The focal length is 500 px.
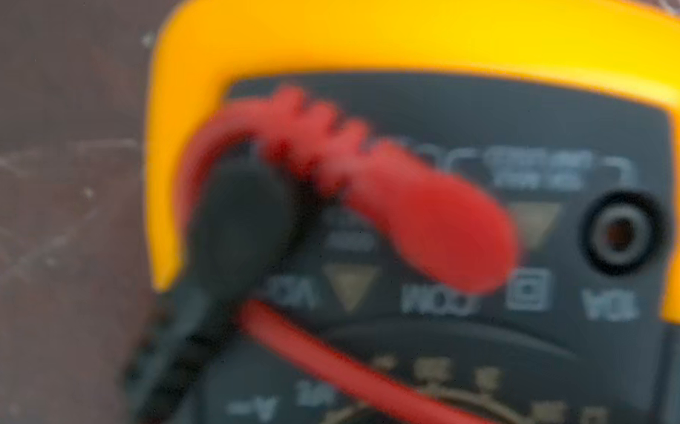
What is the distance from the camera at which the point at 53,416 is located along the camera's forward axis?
9.2 centimetres

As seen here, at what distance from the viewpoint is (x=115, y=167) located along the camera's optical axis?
0.302 feet

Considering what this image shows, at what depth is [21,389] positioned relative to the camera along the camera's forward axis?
0.299 feet

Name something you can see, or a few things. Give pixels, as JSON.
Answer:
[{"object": "multimeter", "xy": [444, 42]}]

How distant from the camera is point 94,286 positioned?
0.092m

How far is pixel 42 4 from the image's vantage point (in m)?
0.091

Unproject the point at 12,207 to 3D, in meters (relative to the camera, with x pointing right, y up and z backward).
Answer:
(-0.054, 0.000, -0.091)

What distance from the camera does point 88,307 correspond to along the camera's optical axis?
0.302 ft

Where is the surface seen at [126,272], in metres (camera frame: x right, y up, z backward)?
(-0.037, -0.011, -0.092)

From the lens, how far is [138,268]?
9.2 centimetres

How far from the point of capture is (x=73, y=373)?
0.301ft
